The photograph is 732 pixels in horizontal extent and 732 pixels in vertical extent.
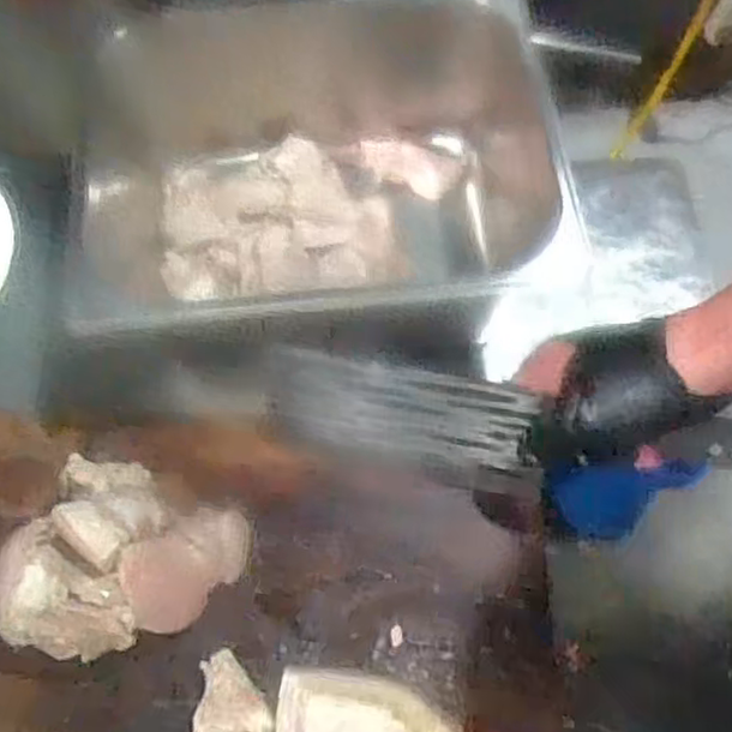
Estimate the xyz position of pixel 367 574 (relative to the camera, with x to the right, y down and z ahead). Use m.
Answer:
(0.001, 0.136, 0.539)

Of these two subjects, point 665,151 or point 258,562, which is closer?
point 258,562

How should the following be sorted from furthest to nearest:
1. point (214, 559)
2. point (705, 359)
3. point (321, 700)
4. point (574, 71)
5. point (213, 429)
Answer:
point (574, 71)
point (213, 429)
point (214, 559)
point (705, 359)
point (321, 700)

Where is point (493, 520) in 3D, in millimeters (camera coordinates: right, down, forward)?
(85, 103, 549)

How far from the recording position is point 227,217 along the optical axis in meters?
0.644

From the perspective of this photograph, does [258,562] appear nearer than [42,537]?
No

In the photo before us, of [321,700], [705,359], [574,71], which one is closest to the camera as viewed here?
[321,700]

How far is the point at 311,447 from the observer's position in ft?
1.859

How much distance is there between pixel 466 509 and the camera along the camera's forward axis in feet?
1.805

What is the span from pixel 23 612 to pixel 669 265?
1.764 ft

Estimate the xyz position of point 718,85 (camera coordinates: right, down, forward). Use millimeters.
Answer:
(803, -639, 1837)

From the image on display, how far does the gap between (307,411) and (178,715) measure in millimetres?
201

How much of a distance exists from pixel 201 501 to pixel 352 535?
0.344ft

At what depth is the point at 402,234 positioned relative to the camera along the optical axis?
66.4 centimetres

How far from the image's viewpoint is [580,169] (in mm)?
725

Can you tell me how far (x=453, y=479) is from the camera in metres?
0.553

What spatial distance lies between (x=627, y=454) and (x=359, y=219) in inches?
11.46

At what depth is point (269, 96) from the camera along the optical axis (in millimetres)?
718

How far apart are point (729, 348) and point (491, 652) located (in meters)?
0.241

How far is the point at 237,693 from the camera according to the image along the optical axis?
46.9cm

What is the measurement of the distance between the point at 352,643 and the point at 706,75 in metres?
1.692

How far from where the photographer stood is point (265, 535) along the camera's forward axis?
544 mm

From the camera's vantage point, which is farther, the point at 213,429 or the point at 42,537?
the point at 213,429
